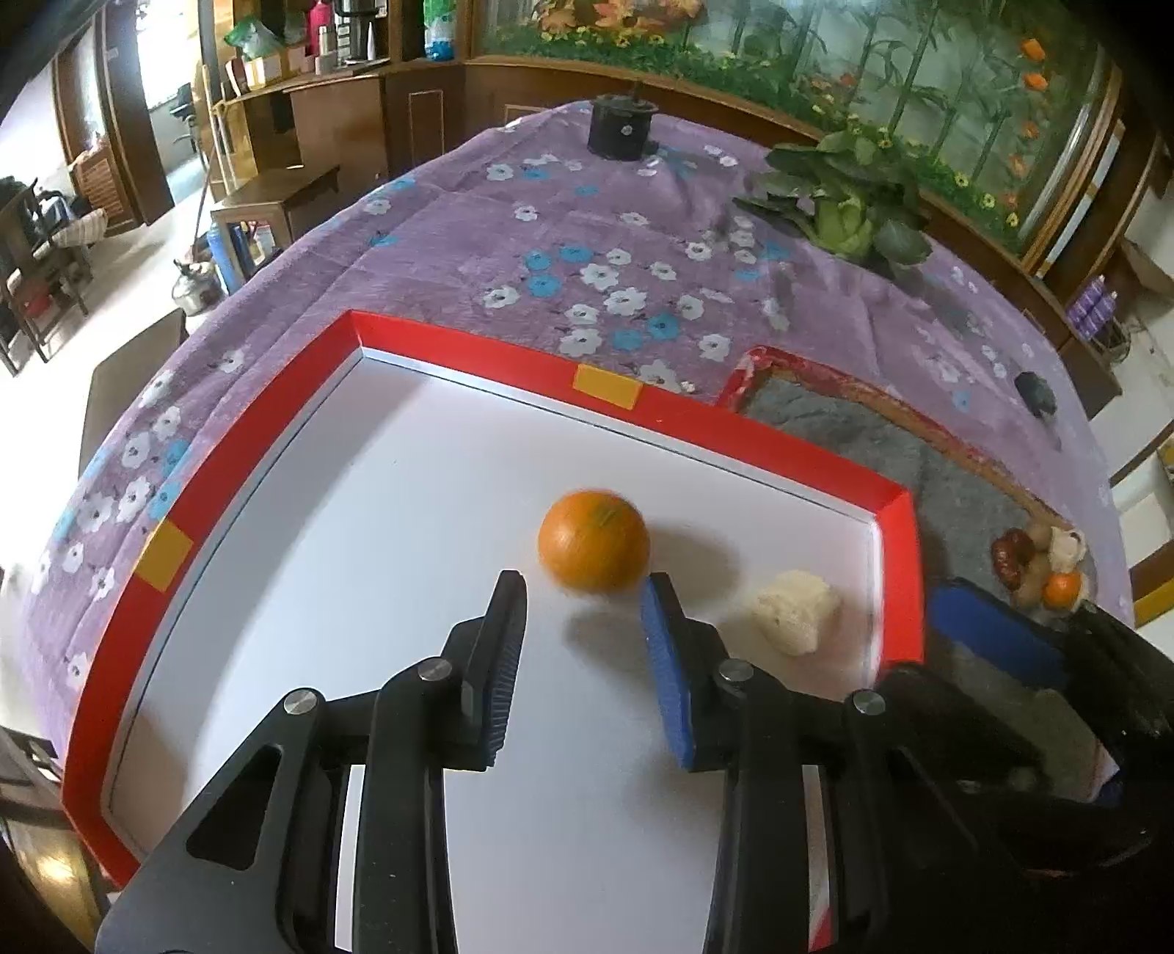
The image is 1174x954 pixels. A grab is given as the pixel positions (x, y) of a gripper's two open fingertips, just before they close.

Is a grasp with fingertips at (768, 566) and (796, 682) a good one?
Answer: Yes

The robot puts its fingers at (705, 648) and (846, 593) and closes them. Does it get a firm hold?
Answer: Yes

